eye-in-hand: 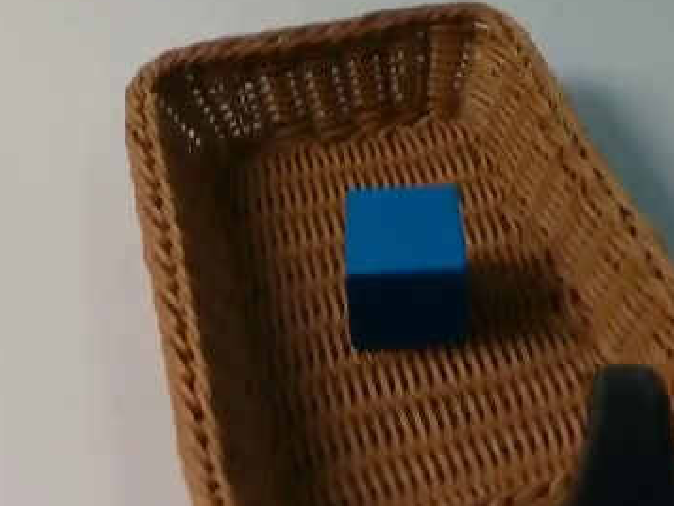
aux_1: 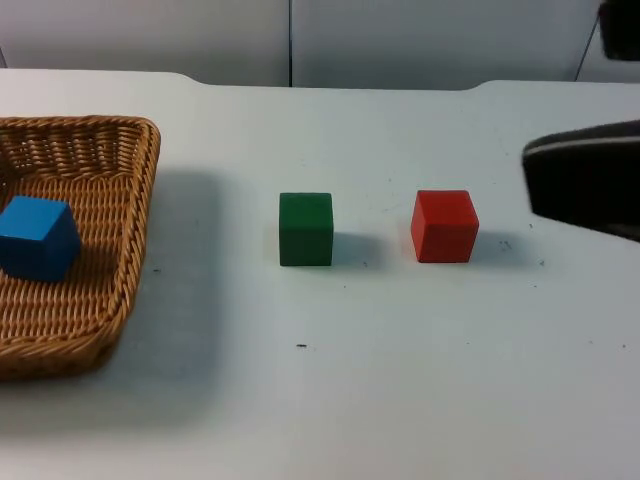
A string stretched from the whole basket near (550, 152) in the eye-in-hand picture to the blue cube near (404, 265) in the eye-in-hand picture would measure 10 centimeters.
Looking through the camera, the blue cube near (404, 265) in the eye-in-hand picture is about 47 centimeters away.
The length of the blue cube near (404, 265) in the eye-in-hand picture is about 7 centimeters.
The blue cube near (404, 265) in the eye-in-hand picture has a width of 5 centimeters.
